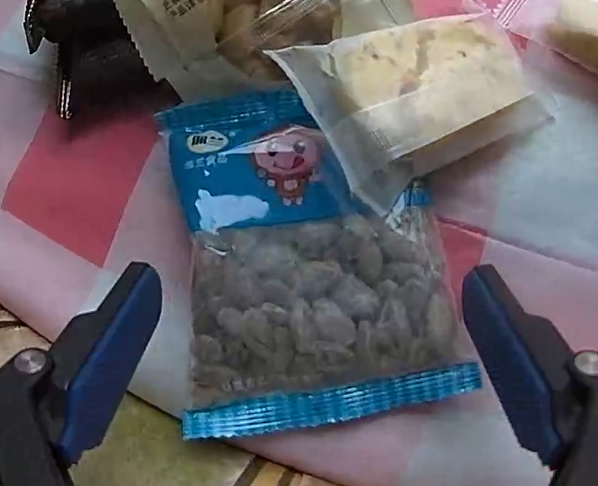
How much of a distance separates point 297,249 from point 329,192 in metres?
0.018

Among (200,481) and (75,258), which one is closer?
(200,481)

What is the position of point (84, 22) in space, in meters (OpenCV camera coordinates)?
(-0.077, -0.073, 0.136)

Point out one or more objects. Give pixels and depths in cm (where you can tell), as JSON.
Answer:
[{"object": "clear-wrapped pale cake", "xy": [427, 83]}, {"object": "blue raisin packet", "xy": [314, 271], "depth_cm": 12.0}]

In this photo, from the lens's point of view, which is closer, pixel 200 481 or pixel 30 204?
pixel 200 481

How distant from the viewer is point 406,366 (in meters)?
0.120

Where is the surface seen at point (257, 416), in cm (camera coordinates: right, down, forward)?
(-1.1, 4.8, 12.1)

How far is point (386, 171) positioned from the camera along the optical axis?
0.113 m

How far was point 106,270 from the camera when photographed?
14.6 cm

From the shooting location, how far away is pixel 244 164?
125mm

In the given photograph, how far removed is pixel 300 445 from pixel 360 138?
0.292 feet

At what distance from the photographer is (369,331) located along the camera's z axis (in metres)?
0.118

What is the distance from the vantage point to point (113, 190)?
15.0 centimetres

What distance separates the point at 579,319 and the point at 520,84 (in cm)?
7.7

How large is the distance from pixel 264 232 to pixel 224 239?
0.011 m

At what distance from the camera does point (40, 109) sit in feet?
0.527

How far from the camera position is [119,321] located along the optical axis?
0.304ft

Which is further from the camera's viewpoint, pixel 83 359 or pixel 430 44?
pixel 430 44
